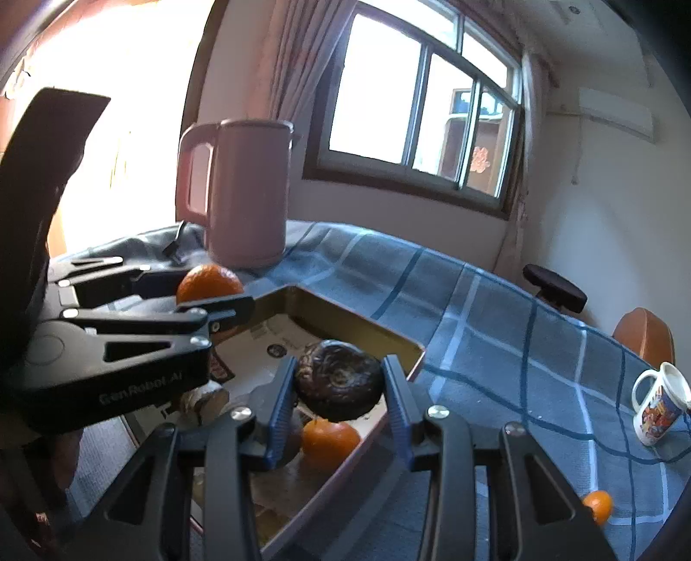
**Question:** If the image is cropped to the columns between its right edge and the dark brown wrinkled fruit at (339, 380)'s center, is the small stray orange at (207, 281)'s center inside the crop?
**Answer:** no

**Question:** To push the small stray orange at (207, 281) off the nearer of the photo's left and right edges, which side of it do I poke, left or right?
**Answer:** right

